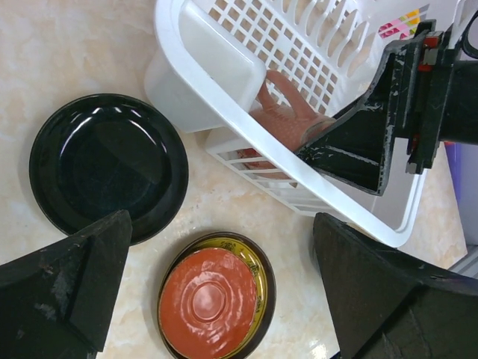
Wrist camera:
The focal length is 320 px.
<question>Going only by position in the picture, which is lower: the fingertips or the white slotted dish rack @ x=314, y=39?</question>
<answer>The fingertips.</answer>
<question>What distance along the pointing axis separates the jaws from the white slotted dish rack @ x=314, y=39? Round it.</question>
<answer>Approximately 37 cm.</answer>
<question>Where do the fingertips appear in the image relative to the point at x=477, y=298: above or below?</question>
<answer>Above.</answer>
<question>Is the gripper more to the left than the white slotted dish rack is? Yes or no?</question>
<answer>yes</answer>
